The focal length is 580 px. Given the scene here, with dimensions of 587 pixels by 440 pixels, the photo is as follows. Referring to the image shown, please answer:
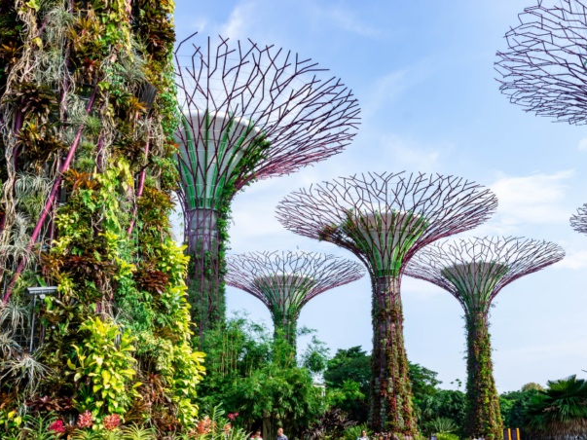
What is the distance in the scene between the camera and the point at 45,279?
5.35 metres

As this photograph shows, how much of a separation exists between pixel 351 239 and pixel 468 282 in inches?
375

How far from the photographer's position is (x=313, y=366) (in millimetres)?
17245

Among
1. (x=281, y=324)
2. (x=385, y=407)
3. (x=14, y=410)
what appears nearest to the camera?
(x=14, y=410)

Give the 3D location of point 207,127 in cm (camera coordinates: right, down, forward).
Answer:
(-224, -243, 1520)

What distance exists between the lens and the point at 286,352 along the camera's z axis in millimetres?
16455

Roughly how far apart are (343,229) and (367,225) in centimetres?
95

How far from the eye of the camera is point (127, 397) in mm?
5319

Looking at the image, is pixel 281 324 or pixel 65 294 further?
pixel 281 324

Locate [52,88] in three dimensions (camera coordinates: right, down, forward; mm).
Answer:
(-2455, -1341, 5937)

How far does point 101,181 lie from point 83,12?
1.99 metres

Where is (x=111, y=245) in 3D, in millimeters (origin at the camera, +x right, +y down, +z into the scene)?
(-1761, 250, 5642)

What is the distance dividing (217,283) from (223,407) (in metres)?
3.03

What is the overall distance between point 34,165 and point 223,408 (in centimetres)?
989

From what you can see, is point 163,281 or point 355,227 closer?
point 163,281

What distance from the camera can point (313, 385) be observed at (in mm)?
16011

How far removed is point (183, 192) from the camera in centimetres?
1562

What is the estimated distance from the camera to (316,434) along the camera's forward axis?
16.1m

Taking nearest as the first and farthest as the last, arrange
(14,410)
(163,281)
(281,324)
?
(14,410) < (163,281) < (281,324)

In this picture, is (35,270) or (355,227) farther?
(355,227)

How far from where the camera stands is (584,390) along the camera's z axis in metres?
11.6

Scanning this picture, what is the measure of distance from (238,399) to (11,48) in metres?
10.4

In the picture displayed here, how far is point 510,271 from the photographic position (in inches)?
1140
